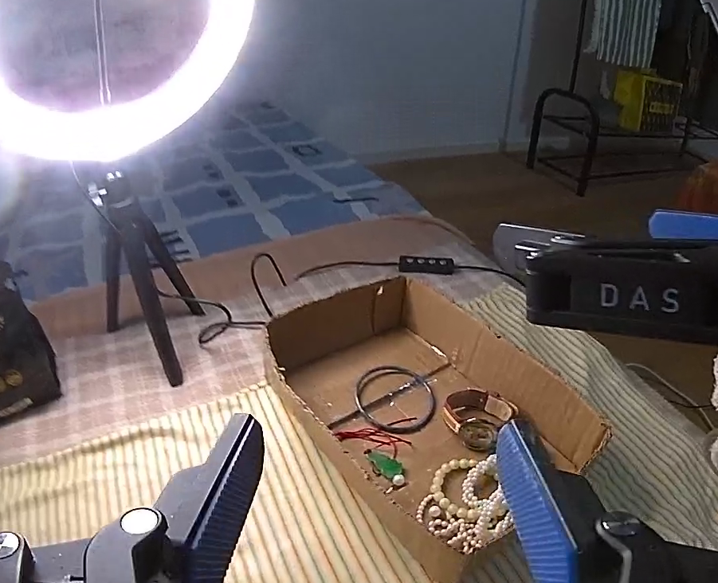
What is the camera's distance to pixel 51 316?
52.4 centimetres

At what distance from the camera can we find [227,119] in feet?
4.491

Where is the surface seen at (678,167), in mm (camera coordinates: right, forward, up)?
(1833, 2339, 728)

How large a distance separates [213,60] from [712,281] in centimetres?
39.3

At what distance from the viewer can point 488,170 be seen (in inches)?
79.08

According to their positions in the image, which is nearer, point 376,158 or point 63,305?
point 63,305

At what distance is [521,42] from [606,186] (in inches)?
30.22

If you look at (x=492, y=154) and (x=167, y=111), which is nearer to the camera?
(x=167, y=111)

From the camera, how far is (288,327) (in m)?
0.439

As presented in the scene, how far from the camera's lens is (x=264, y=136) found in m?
1.218

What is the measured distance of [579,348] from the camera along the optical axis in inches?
19.24

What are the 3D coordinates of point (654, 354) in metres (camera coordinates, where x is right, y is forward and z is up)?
(0.699, 1.008, -0.148)

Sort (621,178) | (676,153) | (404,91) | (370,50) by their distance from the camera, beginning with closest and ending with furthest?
(370,50), (404,91), (621,178), (676,153)

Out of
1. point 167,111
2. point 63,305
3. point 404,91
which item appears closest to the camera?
point 167,111

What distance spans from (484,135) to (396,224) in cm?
165.4

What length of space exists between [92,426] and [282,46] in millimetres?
1559

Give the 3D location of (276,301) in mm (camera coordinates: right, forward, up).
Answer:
(-96, 566, -11)

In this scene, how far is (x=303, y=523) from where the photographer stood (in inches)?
12.91

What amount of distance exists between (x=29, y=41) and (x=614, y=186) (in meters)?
2.189

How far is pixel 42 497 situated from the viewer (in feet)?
1.040

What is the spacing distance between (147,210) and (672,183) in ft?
7.775

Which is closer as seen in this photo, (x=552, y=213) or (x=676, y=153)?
(x=552, y=213)

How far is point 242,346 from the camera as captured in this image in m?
0.498
